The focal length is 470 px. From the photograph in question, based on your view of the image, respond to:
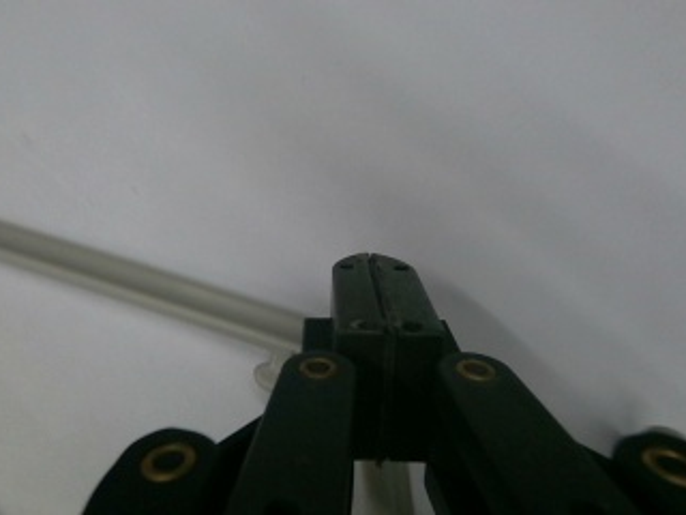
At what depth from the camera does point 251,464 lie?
0.182 feet

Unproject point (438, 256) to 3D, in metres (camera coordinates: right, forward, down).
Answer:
(0.027, 0.135, 0.000)

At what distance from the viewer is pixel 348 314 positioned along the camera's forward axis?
86 mm

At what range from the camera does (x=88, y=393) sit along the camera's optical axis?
119mm

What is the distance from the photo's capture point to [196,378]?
122 mm

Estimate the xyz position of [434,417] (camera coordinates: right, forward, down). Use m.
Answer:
(0.015, 0.079, 0.027)

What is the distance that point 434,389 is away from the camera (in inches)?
3.04

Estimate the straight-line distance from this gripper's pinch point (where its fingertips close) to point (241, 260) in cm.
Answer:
3.8

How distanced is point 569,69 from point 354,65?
0.231 feet

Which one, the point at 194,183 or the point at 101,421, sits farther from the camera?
the point at 194,183

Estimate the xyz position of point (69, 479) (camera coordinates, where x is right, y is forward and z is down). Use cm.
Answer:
(-6.9, 11.3, 5.6)

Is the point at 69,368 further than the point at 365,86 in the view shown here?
No

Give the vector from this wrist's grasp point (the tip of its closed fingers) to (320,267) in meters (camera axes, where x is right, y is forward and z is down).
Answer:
(-0.010, 0.019, -0.004)

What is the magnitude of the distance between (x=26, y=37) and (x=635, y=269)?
0.205 meters

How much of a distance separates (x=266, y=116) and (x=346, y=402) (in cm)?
10.5

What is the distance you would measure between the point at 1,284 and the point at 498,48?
169mm

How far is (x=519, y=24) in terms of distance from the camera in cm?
16.0

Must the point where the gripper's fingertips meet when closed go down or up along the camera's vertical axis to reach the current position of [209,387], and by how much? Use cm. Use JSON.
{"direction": "down", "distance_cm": 2.8}

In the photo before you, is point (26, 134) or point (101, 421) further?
point (26, 134)

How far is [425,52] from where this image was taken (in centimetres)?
15.5

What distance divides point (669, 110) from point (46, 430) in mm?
206

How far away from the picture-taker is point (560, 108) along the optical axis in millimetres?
151

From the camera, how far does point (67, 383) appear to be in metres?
0.120

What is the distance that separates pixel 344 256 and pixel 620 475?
8.6 centimetres

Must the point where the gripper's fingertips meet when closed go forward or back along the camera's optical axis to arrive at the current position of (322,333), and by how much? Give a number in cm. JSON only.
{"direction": "back", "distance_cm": 2.0}
